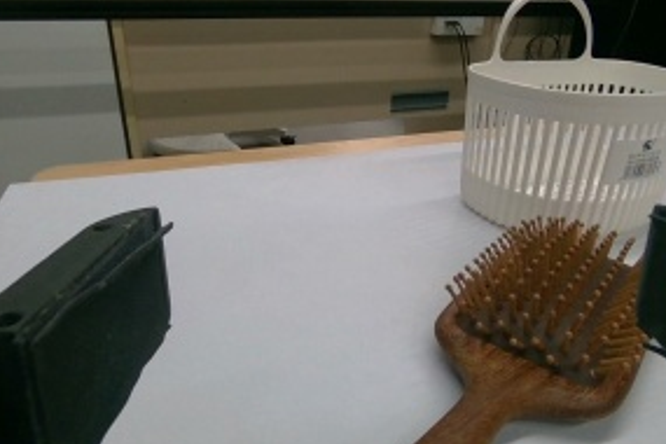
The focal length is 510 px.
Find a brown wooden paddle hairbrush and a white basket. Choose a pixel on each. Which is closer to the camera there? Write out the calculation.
Brown wooden paddle hairbrush: at (540, 335), depth: about 21.4 cm
White basket: at (578, 122), depth: about 30.3 cm
Compare the depths: 21.4 < 30.3
Closer to the camera: brown wooden paddle hairbrush
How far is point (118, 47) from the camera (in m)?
1.293
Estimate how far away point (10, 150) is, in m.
1.268
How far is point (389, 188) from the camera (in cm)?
41.5
